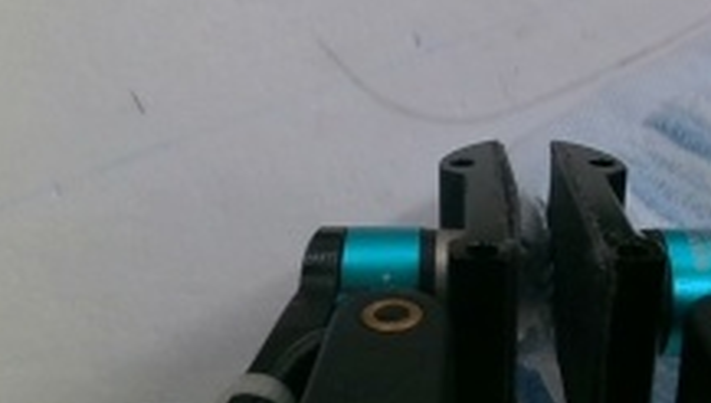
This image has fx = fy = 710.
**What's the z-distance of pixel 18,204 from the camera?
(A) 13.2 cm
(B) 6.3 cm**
A

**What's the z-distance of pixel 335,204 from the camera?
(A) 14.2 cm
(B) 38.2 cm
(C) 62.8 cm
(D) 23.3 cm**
A

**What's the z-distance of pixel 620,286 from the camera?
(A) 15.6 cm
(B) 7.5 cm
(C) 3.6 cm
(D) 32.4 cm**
B

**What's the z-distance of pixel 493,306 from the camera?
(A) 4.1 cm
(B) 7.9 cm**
B

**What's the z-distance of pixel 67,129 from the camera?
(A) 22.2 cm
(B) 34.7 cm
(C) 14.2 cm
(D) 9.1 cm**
C

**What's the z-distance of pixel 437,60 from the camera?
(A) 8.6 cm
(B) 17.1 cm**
B

